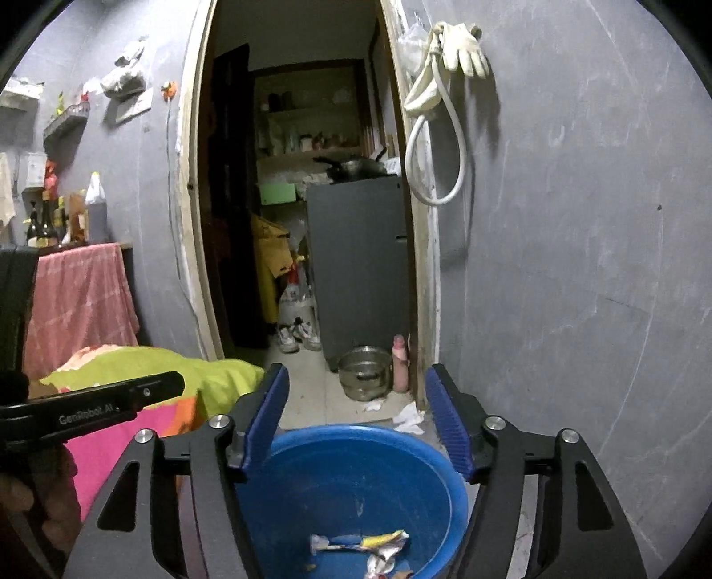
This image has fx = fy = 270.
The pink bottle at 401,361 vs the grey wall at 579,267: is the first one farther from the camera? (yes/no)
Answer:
Yes
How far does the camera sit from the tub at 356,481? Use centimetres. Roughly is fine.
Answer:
35 centimetres
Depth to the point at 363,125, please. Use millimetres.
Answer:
1709 millimetres
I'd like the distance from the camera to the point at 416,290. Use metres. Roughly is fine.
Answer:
0.84 metres
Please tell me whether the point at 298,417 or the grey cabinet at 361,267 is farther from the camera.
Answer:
The grey cabinet at 361,267
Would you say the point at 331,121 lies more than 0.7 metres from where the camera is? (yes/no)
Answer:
Yes
